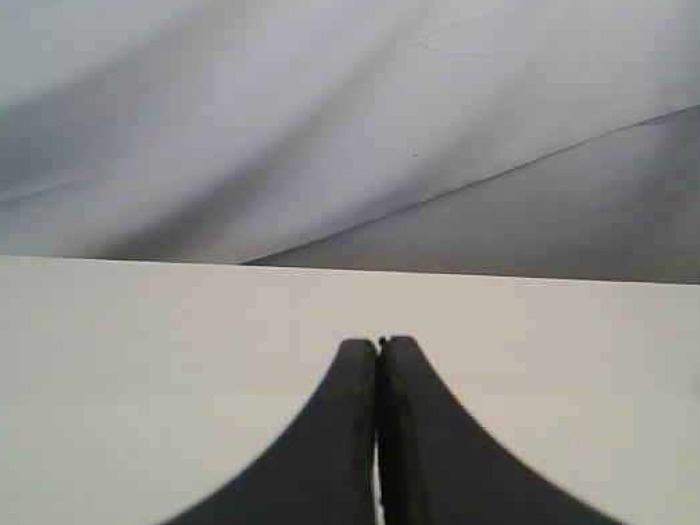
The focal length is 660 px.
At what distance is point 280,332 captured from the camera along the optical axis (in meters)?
0.593

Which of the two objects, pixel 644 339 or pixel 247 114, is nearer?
pixel 644 339

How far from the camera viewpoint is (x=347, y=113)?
833 millimetres

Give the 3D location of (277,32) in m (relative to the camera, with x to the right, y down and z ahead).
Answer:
(-0.085, -0.269, 0.769)

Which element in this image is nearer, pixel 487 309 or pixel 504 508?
pixel 504 508

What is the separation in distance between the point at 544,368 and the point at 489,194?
0.407m

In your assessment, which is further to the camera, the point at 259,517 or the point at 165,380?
the point at 165,380

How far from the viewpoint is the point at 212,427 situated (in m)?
0.468

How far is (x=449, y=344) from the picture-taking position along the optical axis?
59.6 centimetres

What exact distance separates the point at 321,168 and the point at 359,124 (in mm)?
76

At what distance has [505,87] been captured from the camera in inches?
33.81

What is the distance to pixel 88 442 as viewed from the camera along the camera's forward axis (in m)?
0.448

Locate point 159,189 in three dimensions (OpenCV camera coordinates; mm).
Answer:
(-236, -90, 826)

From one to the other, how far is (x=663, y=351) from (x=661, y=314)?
8.2cm

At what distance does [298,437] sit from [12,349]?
531 mm

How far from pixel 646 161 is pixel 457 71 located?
1.065 ft

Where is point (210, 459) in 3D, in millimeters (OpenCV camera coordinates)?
(-90, 128, 440)

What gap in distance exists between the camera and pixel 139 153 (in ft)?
2.627

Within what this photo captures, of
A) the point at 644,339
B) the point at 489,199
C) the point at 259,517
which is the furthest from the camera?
the point at 489,199

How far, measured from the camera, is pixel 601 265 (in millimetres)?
1014

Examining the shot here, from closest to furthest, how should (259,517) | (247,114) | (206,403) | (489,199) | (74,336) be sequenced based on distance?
(259,517), (206,403), (74,336), (247,114), (489,199)

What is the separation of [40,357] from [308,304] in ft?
0.764

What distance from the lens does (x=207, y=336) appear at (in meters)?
0.580
